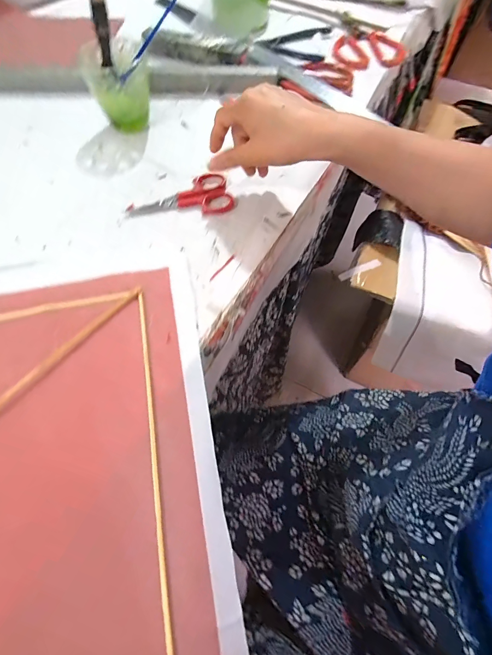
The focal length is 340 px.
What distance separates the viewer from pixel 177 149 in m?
0.449

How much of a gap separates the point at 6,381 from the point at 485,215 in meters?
0.469

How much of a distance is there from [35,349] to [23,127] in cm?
36.7

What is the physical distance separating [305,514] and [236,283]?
365mm

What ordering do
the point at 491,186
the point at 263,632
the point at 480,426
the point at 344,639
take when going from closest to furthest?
the point at 480,426 < the point at 491,186 < the point at 344,639 < the point at 263,632

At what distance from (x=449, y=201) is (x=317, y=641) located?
51.2 centimetres

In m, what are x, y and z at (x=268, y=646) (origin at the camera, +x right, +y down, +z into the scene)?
(0.029, 0.411, 0.434)

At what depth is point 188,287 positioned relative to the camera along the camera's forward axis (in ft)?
1.126

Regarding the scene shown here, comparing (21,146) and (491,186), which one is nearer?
(491,186)

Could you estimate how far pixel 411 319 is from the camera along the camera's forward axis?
0.559 meters

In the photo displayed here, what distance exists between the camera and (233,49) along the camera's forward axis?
1.701ft

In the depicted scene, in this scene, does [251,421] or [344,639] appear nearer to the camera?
[344,639]

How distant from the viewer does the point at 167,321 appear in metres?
0.322

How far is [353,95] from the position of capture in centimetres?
49.1

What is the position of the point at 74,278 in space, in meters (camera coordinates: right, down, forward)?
(-0.179, -0.052, 0.352)

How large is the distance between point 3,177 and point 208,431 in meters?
0.421

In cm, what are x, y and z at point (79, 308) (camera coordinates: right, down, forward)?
(-16.3, -1.9, 32.9)

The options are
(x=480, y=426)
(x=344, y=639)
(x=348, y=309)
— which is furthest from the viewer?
(x=348, y=309)

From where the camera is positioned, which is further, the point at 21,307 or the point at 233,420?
the point at 233,420

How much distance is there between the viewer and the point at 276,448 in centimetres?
50.7

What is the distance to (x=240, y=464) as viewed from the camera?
0.517 meters

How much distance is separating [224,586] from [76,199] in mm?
418

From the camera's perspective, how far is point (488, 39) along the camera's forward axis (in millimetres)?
1443
